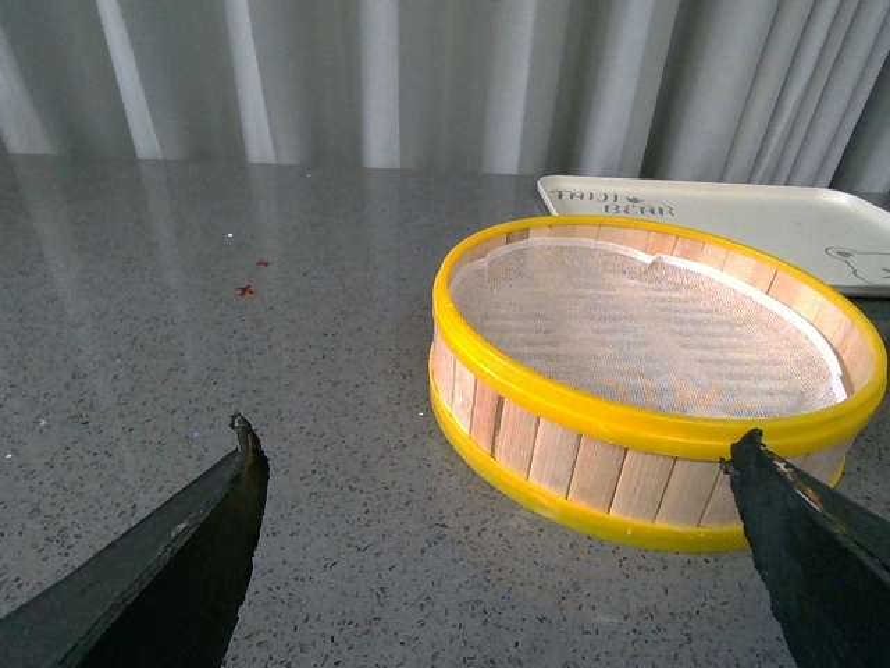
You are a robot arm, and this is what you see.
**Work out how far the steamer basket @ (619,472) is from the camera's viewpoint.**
8.4 in

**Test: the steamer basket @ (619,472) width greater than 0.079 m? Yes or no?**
yes

